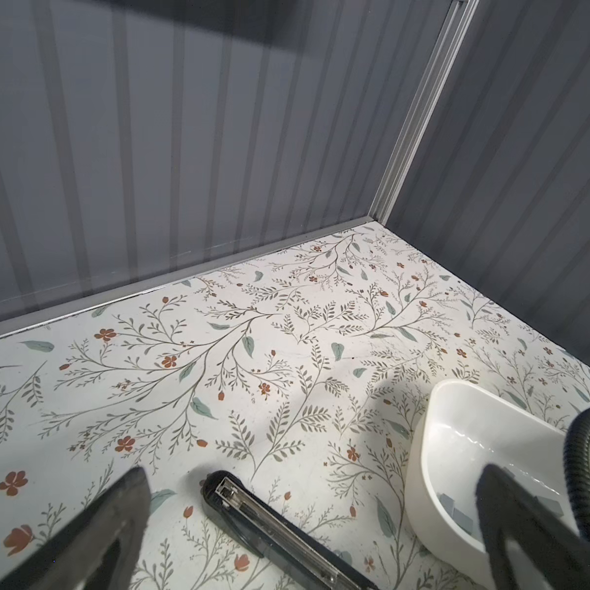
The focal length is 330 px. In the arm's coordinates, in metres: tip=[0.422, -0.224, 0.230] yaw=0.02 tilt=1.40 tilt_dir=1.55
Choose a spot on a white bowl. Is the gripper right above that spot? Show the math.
White bowl: at (474, 431)
Spot straight below the gripper: below the image
Gap right in the image ≈ 0.248 m
Gap up in the image ≈ 0.175 m
Image right, in the arm's axes = (cos(yaw), sin(yaw)) = (cos(0.02), sin(0.02)) = (1.000, 0.020)
Image up, in the arm's axes = (-sin(yaw), cos(yaw)) = (-0.020, 1.000)
Move = gap right × image right + gap up × image up = 0.248 × (1.000, 0.020) + 0.175 × (-0.020, 1.000) = (0.244, 0.180) m
Goal = tip + move = (0.422, -0.224) + (0.244, 0.180) = (0.666, -0.044) m
Distance to move = √(0.244² + 0.180²) = 0.303 m
Lined up (within 0.02 m)? 0.303 ≥ 0.02, so no
